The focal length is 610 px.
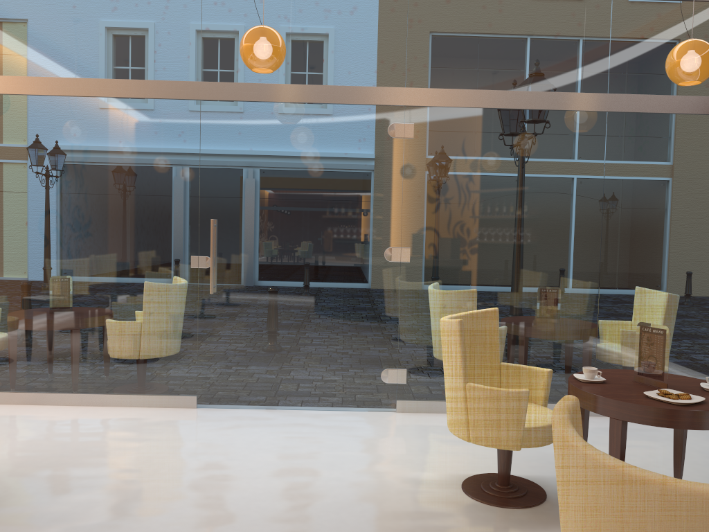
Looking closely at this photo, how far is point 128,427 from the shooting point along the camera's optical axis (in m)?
4.52

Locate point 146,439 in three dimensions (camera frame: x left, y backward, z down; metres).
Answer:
(1.44, -4.26, 1.20)

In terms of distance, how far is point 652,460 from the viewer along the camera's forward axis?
13.5ft

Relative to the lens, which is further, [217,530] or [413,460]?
[413,460]

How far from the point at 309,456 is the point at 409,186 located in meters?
2.24

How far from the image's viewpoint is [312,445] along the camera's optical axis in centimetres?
422

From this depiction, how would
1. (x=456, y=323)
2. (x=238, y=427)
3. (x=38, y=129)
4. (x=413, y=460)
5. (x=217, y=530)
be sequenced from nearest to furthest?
(x=217, y=530), (x=456, y=323), (x=413, y=460), (x=238, y=427), (x=38, y=129)

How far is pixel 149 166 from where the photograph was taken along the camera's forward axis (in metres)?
4.93

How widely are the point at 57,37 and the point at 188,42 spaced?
104cm

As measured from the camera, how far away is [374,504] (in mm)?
3321

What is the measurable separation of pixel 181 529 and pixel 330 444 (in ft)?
4.71

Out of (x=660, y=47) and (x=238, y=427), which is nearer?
(x=238, y=427)

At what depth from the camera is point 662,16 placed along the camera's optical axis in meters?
4.94

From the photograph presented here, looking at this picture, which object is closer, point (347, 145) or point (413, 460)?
point (413, 460)

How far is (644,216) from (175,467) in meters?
4.03

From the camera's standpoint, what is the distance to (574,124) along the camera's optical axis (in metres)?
4.97

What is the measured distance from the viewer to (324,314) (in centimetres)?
502

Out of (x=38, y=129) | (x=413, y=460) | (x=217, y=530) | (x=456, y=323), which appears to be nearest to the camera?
(x=217, y=530)

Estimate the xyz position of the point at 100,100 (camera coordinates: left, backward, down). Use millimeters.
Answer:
(2026, -4902, -1318)

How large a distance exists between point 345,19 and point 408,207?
1580mm

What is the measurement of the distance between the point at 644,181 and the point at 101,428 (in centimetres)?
463

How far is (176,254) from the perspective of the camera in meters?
4.97

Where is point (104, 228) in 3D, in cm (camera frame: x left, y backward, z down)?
(201, -495, -30)
